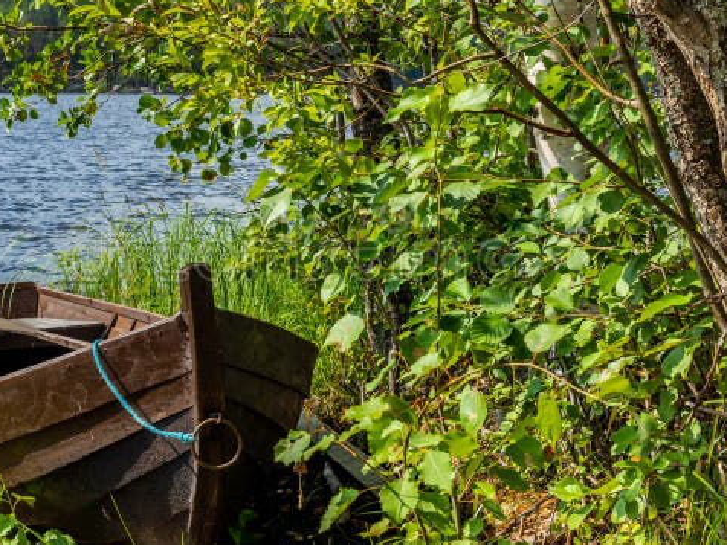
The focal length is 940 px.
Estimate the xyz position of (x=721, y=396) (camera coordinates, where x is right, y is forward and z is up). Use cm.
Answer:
(133, 361, -46)

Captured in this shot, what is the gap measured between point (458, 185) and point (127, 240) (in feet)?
22.6

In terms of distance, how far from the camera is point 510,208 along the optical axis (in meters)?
3.52

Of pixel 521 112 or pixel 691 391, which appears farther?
pixel 691 391

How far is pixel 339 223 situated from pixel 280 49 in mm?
932

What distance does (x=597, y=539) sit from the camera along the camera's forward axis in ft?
14.2

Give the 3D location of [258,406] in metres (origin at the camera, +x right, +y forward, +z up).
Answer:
(-0.54, 4.84, -0.69)

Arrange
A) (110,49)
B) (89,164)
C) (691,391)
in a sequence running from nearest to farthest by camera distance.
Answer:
(691,391) → (110,49) → (89,164)

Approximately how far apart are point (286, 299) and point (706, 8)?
5.32 m

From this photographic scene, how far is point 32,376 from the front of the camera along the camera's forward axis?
14.5 feet

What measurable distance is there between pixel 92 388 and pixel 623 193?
113 inches

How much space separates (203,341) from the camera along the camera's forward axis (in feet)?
14.5

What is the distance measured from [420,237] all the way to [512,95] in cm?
58

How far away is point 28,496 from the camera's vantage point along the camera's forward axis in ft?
15.4

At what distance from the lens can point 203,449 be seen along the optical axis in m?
4.50

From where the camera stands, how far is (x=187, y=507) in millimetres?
4552

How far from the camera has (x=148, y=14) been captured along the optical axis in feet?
10.9

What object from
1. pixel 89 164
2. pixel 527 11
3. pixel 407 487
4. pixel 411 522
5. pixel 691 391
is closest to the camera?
pixel 407 487

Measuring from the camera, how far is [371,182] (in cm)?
260

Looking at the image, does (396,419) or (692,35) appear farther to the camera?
(692,35)

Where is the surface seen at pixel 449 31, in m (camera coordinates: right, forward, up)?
(0.37, 4.07, 1.05)

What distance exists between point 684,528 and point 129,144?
4108 cm

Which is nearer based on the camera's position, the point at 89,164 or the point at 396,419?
the point at 396,419
